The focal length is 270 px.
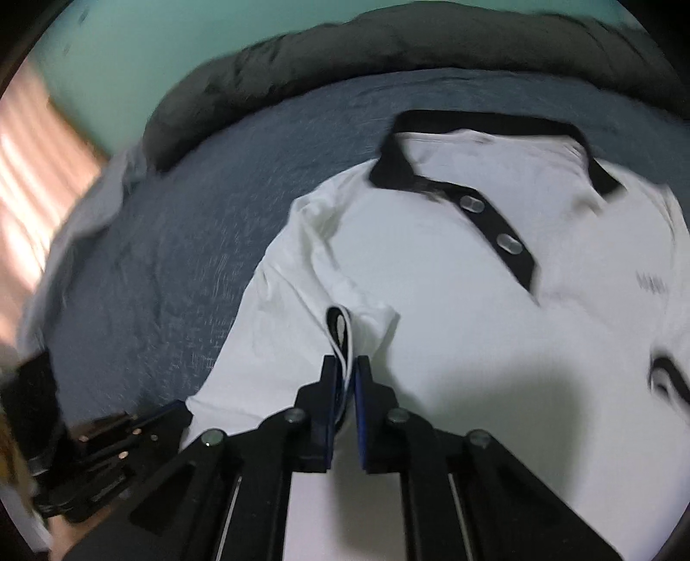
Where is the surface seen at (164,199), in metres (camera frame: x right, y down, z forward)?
(-0.409, -0.217, 0.470)

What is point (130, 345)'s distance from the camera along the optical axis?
24.7 cm

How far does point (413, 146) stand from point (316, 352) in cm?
22.2

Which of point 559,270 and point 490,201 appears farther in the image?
point 490,201

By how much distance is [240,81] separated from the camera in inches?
18.19

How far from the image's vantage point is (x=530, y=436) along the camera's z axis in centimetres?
9.5

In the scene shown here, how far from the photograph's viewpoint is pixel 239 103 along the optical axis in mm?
498

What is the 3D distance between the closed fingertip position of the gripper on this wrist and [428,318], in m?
0.055

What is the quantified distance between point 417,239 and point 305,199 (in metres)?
0.107

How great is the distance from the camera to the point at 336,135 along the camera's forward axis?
1.040ft

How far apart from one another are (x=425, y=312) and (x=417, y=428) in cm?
8.5

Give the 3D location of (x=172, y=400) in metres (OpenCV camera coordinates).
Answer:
(-0.155, 0.095, 0.188)

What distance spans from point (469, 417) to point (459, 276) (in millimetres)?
83

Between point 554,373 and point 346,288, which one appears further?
point 346,288

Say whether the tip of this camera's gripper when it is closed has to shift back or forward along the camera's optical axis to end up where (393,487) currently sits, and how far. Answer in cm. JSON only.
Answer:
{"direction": "back", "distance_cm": 2.2}

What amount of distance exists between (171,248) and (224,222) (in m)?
0.108

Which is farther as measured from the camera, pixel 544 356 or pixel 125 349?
pixel 125 349

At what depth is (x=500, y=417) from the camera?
105mm

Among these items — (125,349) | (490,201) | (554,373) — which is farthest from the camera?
(125,349)

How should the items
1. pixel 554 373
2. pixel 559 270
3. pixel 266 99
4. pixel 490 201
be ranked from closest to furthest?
pixel 554 373, pixel 559 270, pixel 490 201, pixel 266 99

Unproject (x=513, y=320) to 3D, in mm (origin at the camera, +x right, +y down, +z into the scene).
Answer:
(95, 15, 126)

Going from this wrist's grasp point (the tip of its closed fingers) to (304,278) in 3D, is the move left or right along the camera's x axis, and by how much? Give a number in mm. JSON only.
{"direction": "left", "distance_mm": 28}

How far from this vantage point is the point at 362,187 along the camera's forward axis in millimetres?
221

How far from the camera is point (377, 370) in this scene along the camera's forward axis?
5.53 inches

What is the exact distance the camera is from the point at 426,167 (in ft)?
0.716

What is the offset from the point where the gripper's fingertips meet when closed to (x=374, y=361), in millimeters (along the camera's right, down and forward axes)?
(15, 0, 14)

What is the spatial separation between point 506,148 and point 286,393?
291mm
